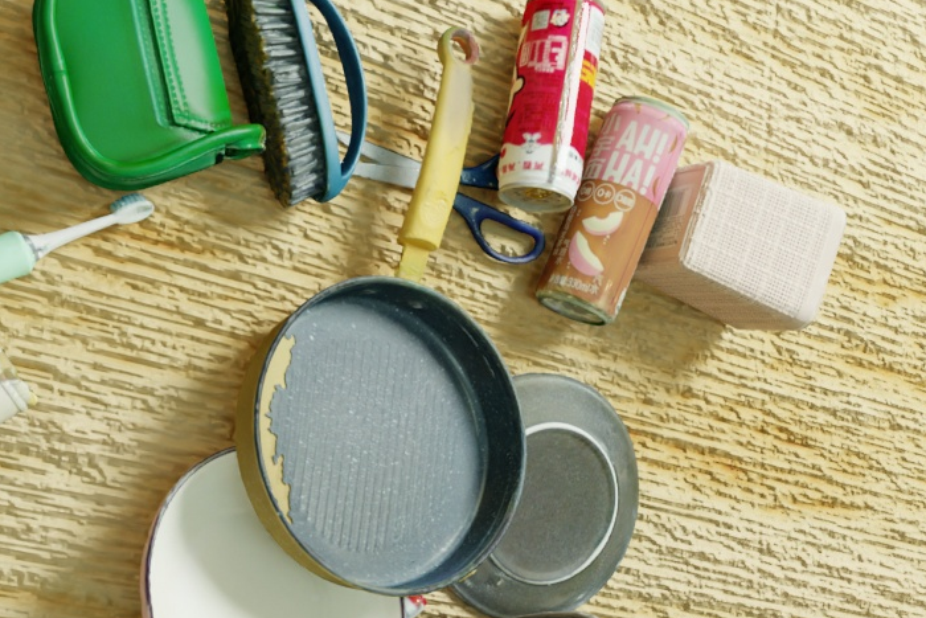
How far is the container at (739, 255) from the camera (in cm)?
84.5
